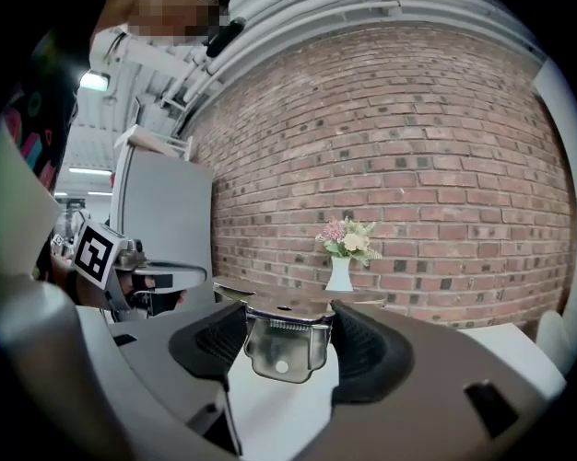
The estimated depth of point column 353, row 144 from the camera is 0.476 meters.
Between point column 387, row 251 and point column 286, row 152, the one more in the foreground is point column 387, row 251.
From where the picture was taken, point column 332, row 177 is about 0.527 meters away.
The range from the camera to point column 218, row 166 is 0.939 meters.
Depth-wise, of point column 164, row 205 and point column 224, row 170, the nearer is point column 164, row 205.
The estimated distance from point column 332, row 177 to point column 224, row 170 is 0.761 meters.
